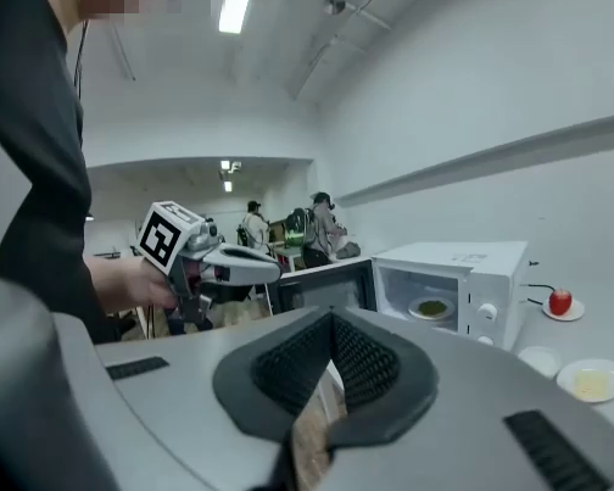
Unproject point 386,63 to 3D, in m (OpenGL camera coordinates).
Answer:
(0.734, 1.784, -1.182)

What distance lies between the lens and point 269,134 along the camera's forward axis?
2369mm

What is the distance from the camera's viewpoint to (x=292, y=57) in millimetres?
1687

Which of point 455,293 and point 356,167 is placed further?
point 356,167

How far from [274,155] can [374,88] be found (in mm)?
1600

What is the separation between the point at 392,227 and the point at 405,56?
174.7 cm

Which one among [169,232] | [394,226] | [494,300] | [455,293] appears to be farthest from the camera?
[394,226]

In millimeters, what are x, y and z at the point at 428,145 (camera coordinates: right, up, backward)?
(963, 791, -1141)

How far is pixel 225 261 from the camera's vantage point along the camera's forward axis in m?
0.236

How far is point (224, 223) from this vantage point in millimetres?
6041

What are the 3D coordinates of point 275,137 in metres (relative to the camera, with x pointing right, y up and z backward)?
(-0.494, 1.559, -2.414)

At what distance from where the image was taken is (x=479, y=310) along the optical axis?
0.855ft

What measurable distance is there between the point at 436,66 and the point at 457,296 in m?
1.667

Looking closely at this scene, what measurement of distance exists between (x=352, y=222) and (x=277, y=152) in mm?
1493

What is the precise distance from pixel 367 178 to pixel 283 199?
355.6 cm

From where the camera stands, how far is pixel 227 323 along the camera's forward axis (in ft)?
8.423

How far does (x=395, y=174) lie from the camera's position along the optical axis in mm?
1538

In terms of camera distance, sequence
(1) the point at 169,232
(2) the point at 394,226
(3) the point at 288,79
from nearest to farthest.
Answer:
(1) the point at 169,232 < (2) the point at 394,226 < (3) the point at 288,79

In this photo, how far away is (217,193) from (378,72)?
5786 millimetres

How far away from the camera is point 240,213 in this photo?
6.207 m

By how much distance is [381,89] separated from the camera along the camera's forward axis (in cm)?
135.5

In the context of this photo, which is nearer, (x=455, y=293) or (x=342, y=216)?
(x=455, y=293)
